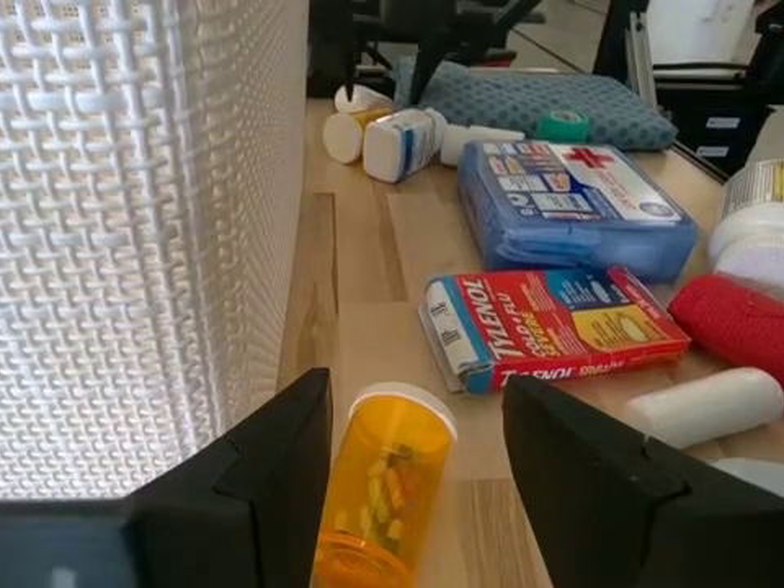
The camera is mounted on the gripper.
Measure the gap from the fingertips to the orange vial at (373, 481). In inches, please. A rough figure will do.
5 inches
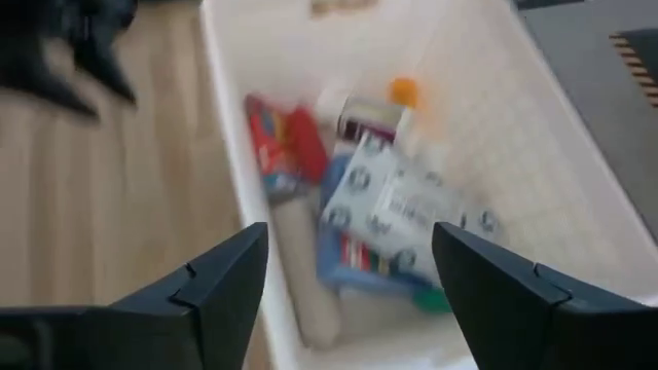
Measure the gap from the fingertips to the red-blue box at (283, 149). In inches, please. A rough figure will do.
15 inches
